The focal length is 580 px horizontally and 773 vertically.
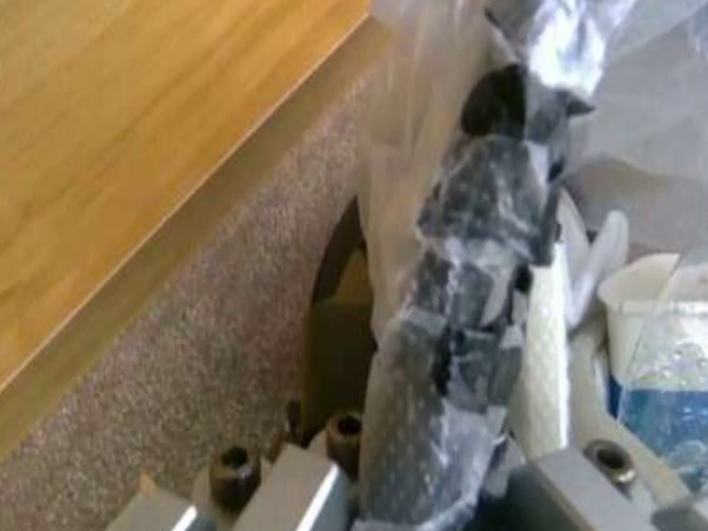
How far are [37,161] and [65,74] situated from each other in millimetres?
31

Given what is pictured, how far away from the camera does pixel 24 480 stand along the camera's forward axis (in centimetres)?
27.7

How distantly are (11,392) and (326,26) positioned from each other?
183 mm

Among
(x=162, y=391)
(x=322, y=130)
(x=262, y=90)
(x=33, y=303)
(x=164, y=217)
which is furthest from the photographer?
(x=322, y=130)

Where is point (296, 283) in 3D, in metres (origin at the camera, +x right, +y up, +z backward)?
(-0.036, -0.008, -0.349)

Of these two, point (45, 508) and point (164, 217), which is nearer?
point (164, 217)

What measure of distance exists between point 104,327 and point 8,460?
7.5 cm

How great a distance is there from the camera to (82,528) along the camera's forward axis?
0.281 metres

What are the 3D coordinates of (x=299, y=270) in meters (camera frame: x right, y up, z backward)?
(-0.034, -0.002, -0.351)

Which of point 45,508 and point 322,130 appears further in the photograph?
point 322,130

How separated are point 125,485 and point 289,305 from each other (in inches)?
4.66

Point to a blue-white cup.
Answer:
[706, 360]

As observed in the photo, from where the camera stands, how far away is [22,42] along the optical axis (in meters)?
0.231

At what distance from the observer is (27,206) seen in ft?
0.712

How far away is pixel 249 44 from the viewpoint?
0.863ft

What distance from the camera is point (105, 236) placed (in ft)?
0.735

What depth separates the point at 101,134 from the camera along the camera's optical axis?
232mm

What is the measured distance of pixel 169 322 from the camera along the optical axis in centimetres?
31.7
